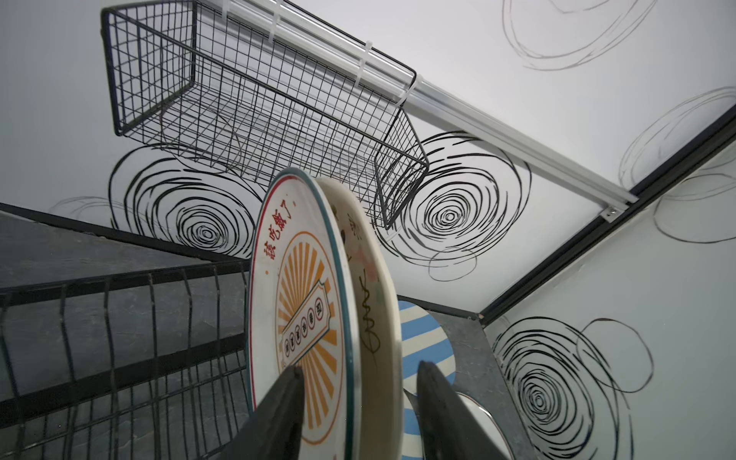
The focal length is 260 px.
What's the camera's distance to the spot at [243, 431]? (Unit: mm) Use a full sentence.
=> The spot at [243, 431] lies at roughly 64 millimeters from the camera.
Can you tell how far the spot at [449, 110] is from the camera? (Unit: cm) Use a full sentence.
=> Seen from the camera, the spot at [449, 110] lies at a depth of 37.4 centimeters.
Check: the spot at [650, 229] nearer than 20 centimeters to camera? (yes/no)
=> No
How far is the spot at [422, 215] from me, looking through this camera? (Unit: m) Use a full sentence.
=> The spot at [422, 215] is at a depth of 0.548 meters.
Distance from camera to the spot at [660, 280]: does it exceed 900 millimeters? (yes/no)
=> No
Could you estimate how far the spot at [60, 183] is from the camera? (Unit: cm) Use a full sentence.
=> The spot at [60, 183] is at a depth of 44.6 centimeters.
